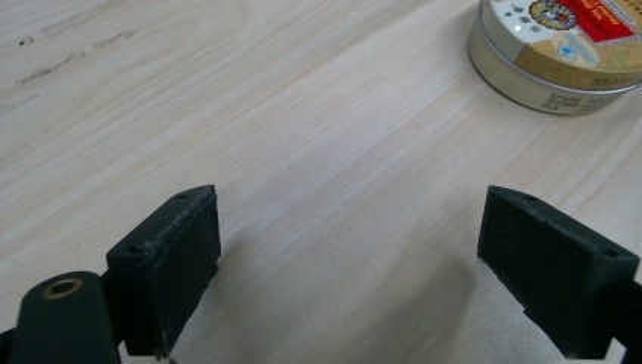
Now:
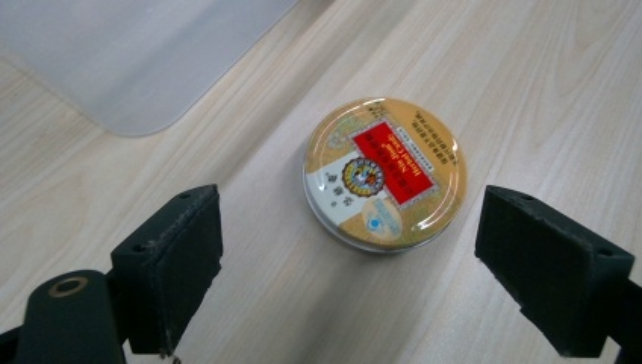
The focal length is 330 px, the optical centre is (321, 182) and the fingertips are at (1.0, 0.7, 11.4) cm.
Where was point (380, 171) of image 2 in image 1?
[571, 13]
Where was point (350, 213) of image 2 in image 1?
[538, 37]
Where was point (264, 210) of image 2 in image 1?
[420, 52]
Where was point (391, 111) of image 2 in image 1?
out of view
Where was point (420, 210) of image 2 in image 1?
[619, 50]
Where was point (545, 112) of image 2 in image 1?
out of view
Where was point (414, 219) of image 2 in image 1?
[612, 55]
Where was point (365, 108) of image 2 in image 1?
out of view
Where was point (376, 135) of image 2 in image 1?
out of view
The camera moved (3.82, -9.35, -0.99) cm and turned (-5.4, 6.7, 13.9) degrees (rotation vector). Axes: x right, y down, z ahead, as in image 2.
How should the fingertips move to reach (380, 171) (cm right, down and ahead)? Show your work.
Match in image 1: (571, 13)
Lens distortion: small
Without the rotation = (571, 13) rotated by (5.4, -6.7, -13.9) degrees = (479, -65)
Parallax in y = -65 - 171 = -236 px
Pixels from centre = -65 - 182 = -247 px
Depth = (focal length · move down - pixels from centre · move ahead) / parallax = (330 · (-9.35) - (-247) · (-0.99)) / (-236) = (-3085.5 - 244.53) / (-236) = -3330.03 / (-236) = 14.1 cm
Right of the camera = (x - centre x) · depth / focal length = (380 - 321) · 14.1 / 330 = 2.5 cm
Down from the camera = (y - centre y) · depth / focal length = (171 - 182) · 14.1 / 330 = -0.5 cm
From the fingertips = (right, down, depth) - fingertips = (2.5, -0.5, 14.1) - (1.0, 0.7, 11.4) = (1.5, -1.2, 2.7) cm
Would closing now pinch that exact spot? no
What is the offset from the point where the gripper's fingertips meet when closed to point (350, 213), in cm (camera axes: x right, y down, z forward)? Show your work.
Match in image 1: (538, 37)
Lens distortion: small
Without the rotation = (538, 37) rotated by (5.4, -6.7, -13.9) degrees = (453, -35)
Parallax in y = -35 - 213 = -248 px
Pixels from centre = -35 - 182 = -217 px
Depth = (focal length · move down - pixels from centre · move ahead) / parallax = (330 · (-9.35) - (-217) · (-0.99)) / (-248) = (-3085.5 - 214.83) / (-248) = -3300.33 / (-248) = 13.3 cm
Right of the camera = (x - centre x) · depth / focal length = (350 - 321) · 13.3 / 330 = 1.2 cm
Down from the camera = (y - centre y) · depth / focal length = (213 - 182) · 13.3 / 330 = 1.2 cm
From the fingertips = (right, down, depth) - fingertips = (1.2, 1.2, 13.3) - (1.0, 0.7, 11.4) = (0.2, 0.5, 1.9) cm
Would closing now pinch that exact spot? no
